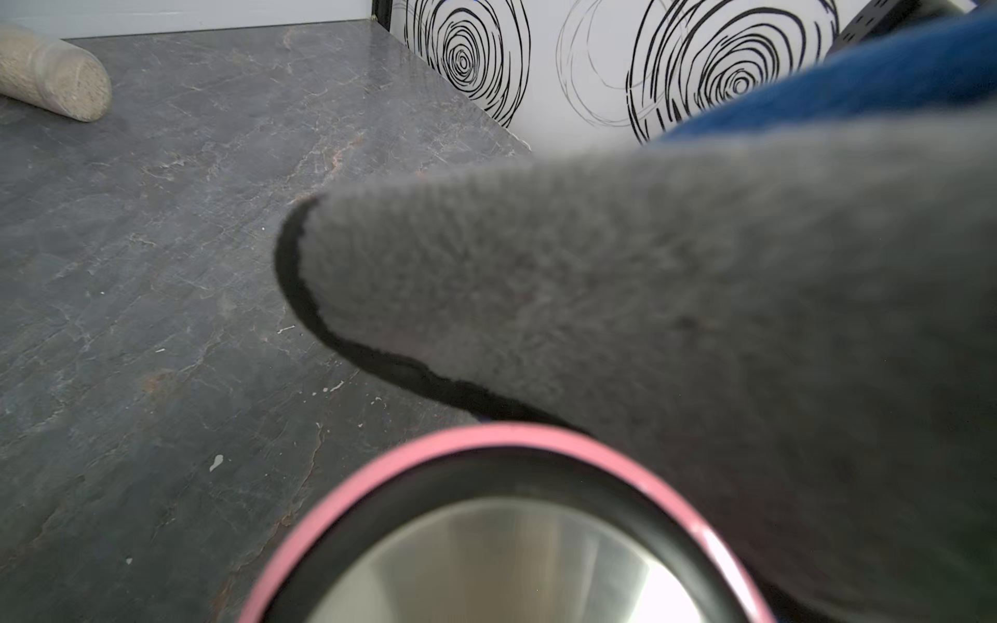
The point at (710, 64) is 238 millimetres above the work surface.
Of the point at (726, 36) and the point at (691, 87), the point at (691, 87) is lower.
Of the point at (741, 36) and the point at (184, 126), the point at (184, 126) is lower.
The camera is 337 millimetres above the work surface.
